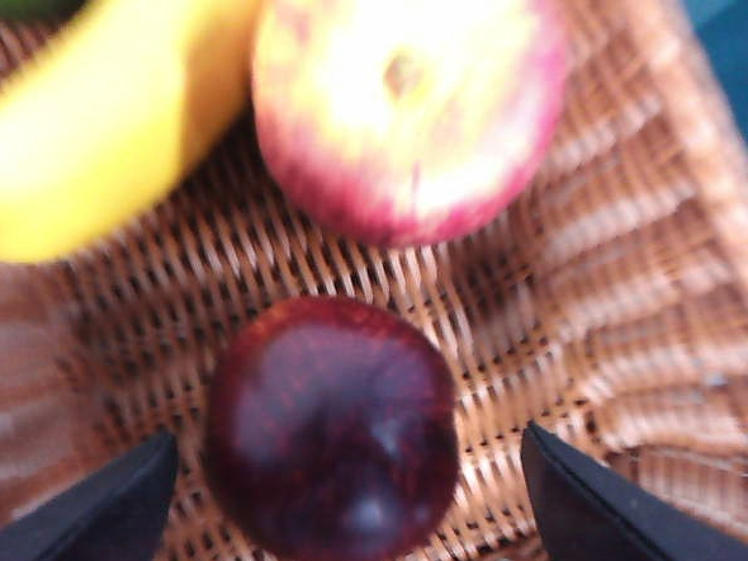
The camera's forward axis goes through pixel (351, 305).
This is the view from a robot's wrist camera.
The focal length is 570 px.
how far away is the apple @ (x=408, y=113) from the gripper's fingertips in x, y and z? use meters and camera axes x right, y down, z forward, measuring from the fingertips.

(0.010, -0.068, -0.007)

